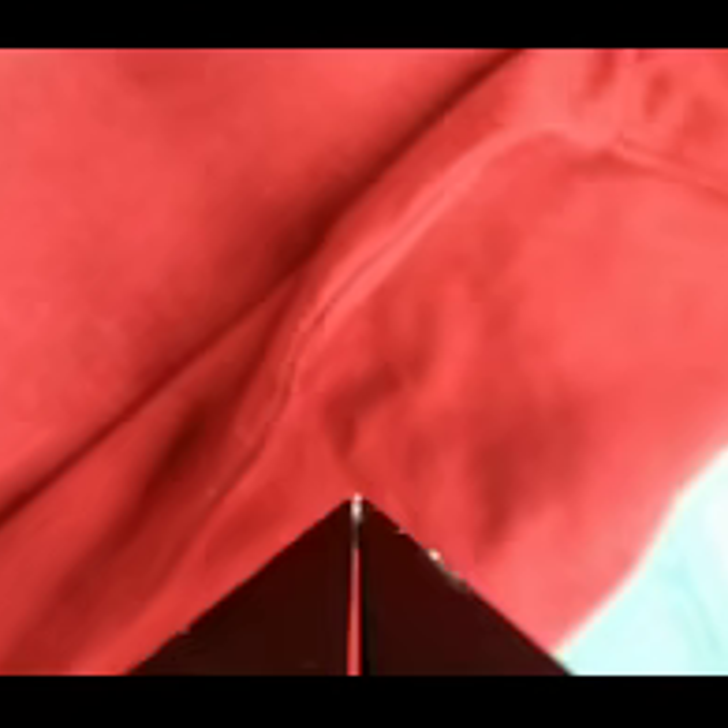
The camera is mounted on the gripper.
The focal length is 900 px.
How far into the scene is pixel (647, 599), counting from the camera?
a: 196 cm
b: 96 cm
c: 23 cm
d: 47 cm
c
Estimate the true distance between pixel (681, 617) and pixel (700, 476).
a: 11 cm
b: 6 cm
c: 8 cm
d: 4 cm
d
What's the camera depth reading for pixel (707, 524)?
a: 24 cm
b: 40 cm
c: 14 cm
a
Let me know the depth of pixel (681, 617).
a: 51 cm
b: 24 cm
b
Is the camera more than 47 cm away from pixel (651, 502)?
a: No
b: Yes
a
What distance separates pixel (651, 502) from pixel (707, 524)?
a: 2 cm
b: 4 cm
a
